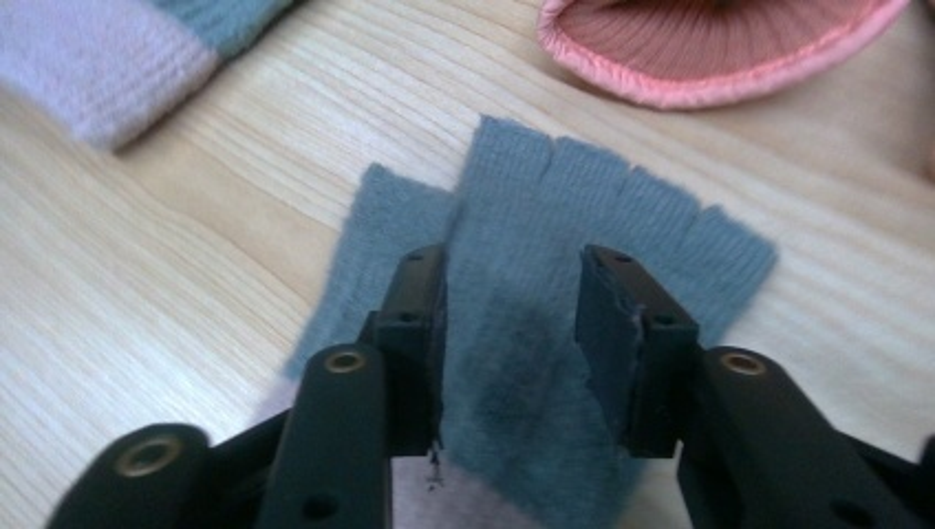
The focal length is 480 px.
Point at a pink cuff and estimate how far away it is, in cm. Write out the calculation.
Location: (680, 54)
Edges: (552, 55), (852, 55)
Span in pixels = 852 − 552 = 300 px
Actual span ≈ 8.4 cm
Distance from the camera = focal length × actual span / span in pixels = 480 × 8.4 / 300 = 13.4 cm
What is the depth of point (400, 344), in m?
0.07
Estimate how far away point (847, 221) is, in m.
0.14
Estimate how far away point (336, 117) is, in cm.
16.8
